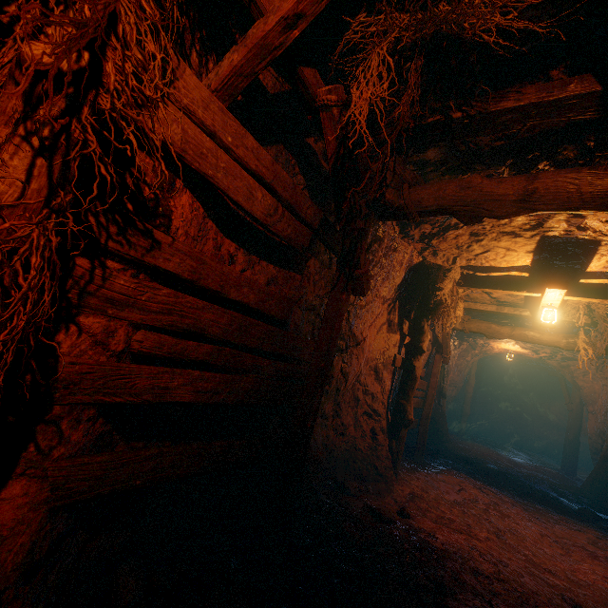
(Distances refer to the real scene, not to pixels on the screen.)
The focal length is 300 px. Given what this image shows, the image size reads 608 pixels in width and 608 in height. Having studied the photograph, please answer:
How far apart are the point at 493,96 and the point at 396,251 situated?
3.30 meters

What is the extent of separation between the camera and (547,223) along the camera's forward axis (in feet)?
13.2

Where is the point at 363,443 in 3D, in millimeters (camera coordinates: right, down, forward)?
(1112, 2606, 5691)

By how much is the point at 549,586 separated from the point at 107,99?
19.8 ft

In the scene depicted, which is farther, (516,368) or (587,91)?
(516,368)

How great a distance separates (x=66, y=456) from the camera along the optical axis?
1599mm

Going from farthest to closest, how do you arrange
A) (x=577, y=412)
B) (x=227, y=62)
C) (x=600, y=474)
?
(x=577, y=412)
(x=600, y=474)
(x=227, y=62)

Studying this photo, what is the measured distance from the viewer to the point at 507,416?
18203mm

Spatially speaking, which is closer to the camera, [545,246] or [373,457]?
[545,246]

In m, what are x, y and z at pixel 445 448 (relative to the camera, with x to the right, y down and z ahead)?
(4.86, 4.99, 10.48)

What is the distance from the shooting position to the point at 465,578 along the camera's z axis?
9.99ft

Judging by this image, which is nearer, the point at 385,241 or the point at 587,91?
the point at 587,91

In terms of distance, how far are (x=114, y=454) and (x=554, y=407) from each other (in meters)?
22.4

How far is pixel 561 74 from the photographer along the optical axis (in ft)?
7.88

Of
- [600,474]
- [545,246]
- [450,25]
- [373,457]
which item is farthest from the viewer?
[600,474]

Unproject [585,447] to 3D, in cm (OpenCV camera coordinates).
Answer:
(1514, 774, 1634)

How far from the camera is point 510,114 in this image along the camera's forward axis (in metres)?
2.43

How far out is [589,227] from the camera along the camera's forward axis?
12.7 ft

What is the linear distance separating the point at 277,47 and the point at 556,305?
21.2ft

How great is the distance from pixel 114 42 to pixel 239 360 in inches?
78.9

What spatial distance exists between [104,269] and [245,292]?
1.02 meters

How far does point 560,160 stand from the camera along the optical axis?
2.95m

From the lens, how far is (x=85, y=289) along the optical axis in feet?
5.10
